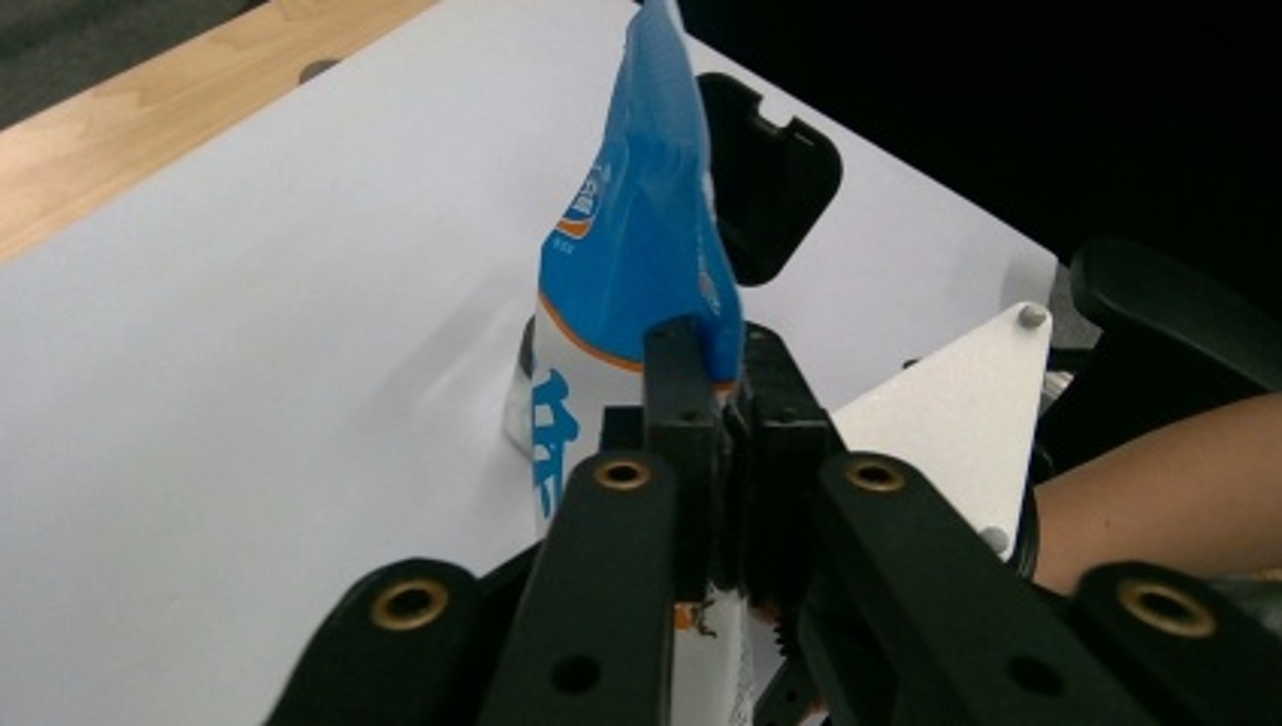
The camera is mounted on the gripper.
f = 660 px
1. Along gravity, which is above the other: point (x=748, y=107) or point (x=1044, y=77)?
point (x=748, y=107)
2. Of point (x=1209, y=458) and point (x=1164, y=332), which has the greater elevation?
point (x=1209, y=458)
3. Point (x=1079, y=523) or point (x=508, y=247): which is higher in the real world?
point (x=1079, y=523)
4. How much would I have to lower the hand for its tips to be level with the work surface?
8.1 inches
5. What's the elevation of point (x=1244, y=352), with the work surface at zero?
2.8 inches
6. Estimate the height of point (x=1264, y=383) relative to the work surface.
2.8 inches
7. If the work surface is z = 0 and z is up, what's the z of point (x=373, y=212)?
0.0 inches
